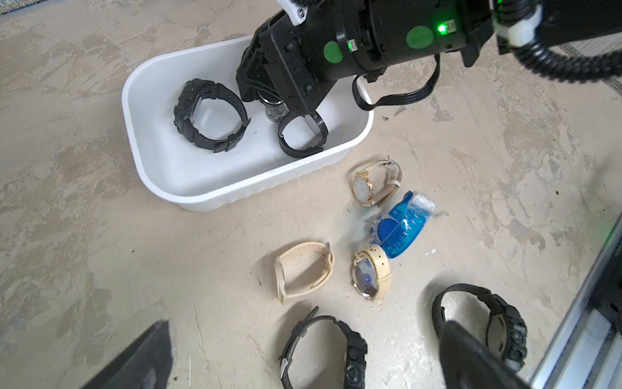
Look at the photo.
1. Where along the depth axis is the white storage box at pixel (128, 103), counting from the camera?
258 millimeters.
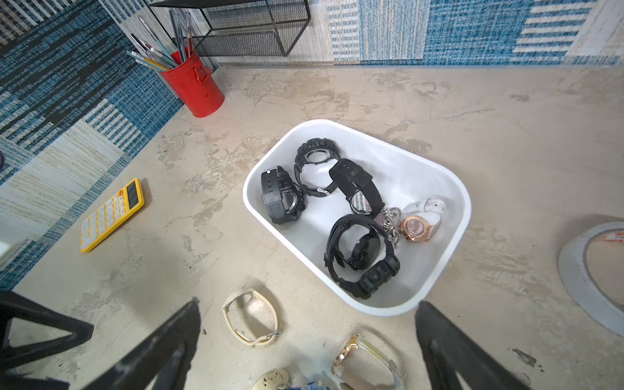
2. Where along the depth axis is pixel (141, 210), counting from the camera?
438 millimeters.
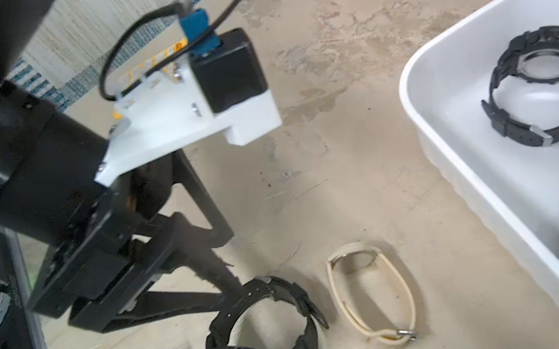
3. Where along the depth axis is pixel (241, 75), counting from the camera?
177 millimeters.
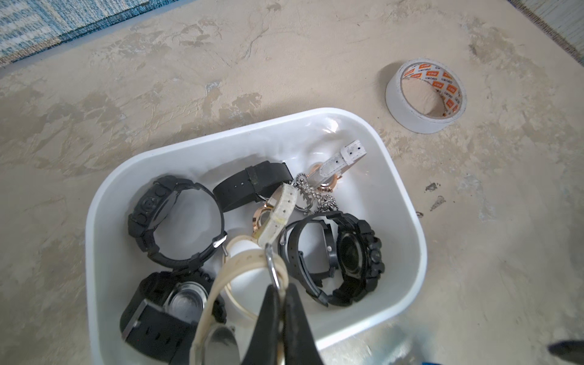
4. Where along the depth axis is pixel (61, 350), counting from the camera?
177 millimeters.
